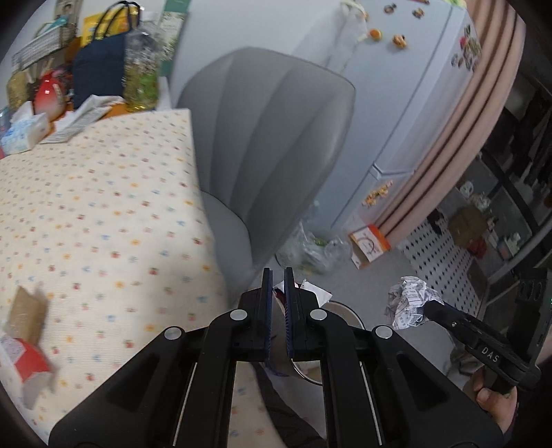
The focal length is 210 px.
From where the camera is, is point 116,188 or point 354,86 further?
point 354,86

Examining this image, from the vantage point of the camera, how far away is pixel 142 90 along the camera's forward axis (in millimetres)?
315

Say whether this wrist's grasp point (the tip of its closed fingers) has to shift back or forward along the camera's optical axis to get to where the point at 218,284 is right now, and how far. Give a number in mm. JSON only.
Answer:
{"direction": "forward", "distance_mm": 63}

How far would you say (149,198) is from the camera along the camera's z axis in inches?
8.57

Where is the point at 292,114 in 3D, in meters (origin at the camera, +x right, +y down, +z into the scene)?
(0.037, -0.234, 0.425)

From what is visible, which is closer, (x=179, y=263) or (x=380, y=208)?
(x=179, y=263)

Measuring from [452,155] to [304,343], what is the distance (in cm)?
122.8

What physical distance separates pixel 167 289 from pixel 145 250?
47mm

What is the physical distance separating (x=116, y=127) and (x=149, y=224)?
256mm

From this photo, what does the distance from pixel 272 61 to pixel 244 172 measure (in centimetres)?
31.4

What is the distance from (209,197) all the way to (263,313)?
605 millimetres

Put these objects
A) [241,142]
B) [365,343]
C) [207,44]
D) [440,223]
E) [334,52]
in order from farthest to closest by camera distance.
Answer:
[440,223] → [334,52] → [207,44] → [241,142] → [365,343]

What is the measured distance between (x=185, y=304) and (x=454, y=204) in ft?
9.903

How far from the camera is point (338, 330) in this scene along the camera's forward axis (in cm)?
6.7

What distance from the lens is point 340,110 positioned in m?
0.353

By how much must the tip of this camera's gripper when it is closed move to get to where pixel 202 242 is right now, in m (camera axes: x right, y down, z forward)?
(-0.076, -0.013, 0.081)

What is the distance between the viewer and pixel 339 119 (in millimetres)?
353

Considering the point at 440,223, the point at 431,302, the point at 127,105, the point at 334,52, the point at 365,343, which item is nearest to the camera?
the point at 365,343

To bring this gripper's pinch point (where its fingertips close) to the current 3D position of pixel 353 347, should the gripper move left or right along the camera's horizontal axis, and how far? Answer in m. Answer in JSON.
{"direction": "right", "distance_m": 0.026}

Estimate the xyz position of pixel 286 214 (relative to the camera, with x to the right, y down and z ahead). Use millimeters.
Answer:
(22, -14, 434)

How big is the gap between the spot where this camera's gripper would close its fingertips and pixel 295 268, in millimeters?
925

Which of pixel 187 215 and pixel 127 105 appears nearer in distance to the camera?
pixel 187 215

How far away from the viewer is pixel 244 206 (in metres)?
0.594

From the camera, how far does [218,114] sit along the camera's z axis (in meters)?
0.509

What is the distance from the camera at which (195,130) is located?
0.531m

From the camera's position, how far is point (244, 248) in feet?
1.835

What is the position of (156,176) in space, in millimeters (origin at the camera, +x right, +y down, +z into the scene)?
(-155, -57, 242)
